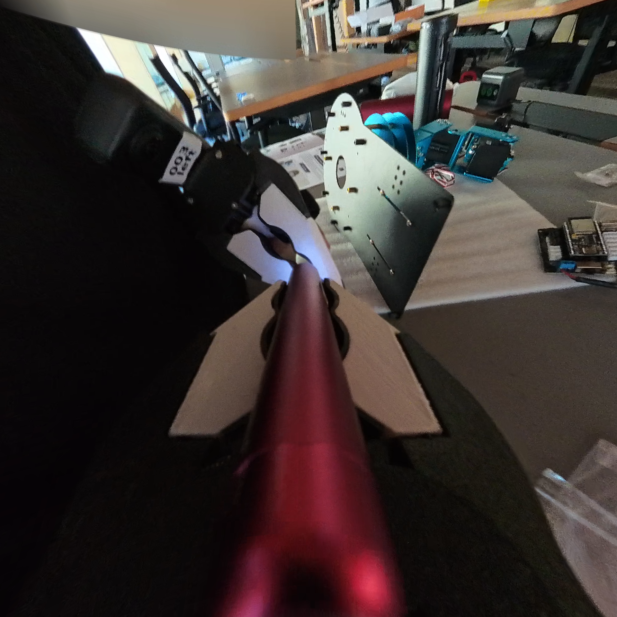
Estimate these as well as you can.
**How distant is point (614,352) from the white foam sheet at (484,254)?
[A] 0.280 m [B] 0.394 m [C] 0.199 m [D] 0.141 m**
D

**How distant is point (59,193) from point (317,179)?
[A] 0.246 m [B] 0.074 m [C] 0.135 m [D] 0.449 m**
D

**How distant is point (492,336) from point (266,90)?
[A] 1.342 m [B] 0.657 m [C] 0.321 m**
A

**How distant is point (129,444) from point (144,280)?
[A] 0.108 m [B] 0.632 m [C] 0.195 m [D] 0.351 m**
C

